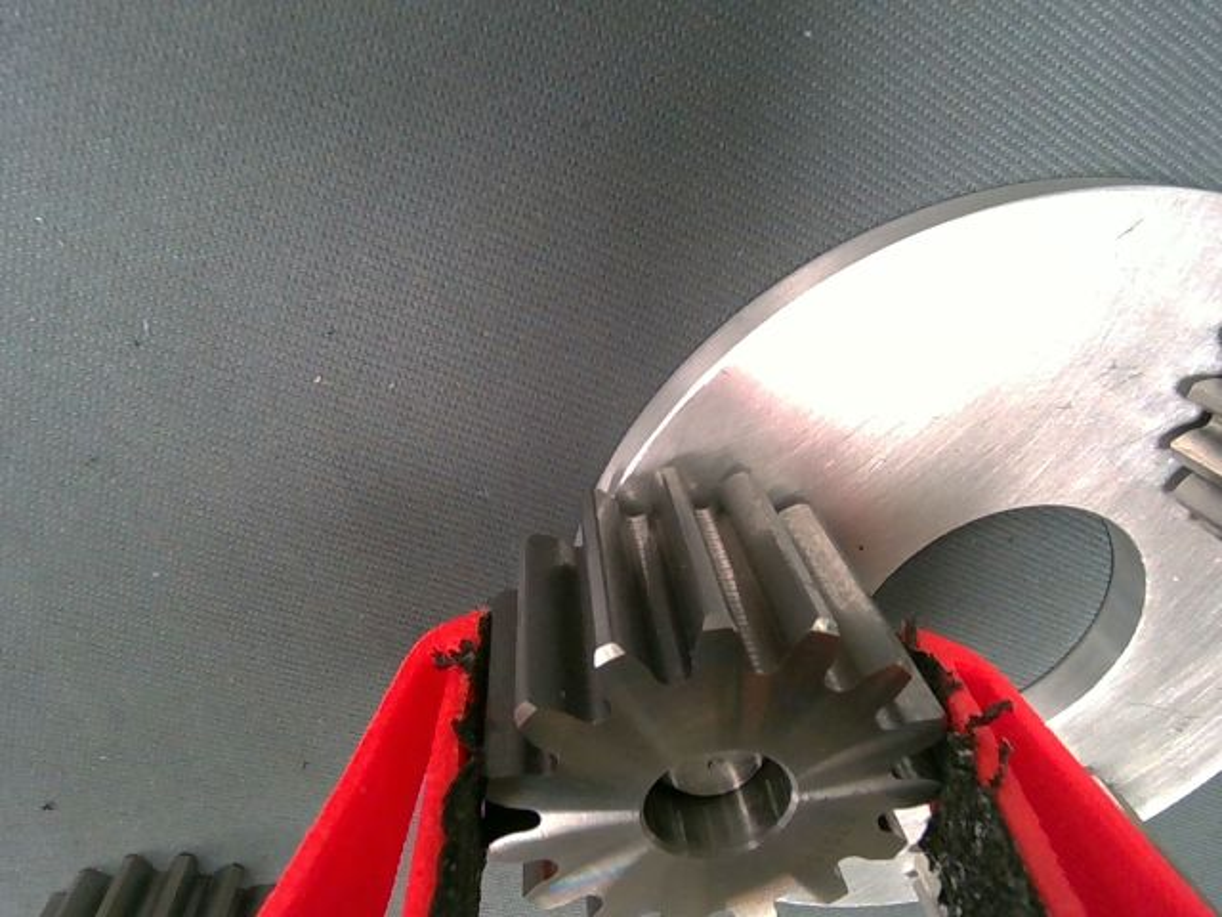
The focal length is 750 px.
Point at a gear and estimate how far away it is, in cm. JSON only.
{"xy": [711, 711], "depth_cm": 6.9}
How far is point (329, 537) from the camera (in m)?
0.105
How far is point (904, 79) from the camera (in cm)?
8.7
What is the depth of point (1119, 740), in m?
0.129
